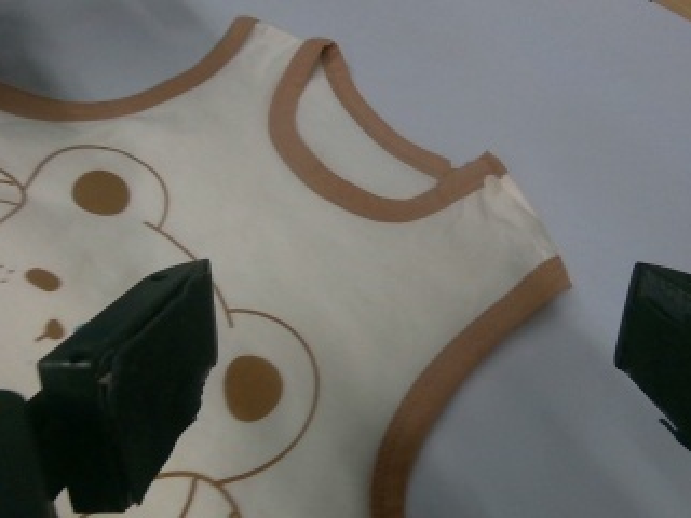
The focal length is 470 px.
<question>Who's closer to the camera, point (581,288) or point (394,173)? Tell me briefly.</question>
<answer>The nearer one is point (581,288).</answer>
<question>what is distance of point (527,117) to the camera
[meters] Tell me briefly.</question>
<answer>0.228m from the camera.</answer>
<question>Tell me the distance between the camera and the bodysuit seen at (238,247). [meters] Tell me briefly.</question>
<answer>0.192m or so.</answer>
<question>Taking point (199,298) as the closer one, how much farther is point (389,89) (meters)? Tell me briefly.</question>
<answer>Approximately 0.153m.</answer>
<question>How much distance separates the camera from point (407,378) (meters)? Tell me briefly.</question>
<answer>Maybe 0.162m.</answer>
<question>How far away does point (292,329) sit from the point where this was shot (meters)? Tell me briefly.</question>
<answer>Depth: 0.173m.</answer>
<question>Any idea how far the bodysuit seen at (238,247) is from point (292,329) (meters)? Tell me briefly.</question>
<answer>approx 0.043m</answer>
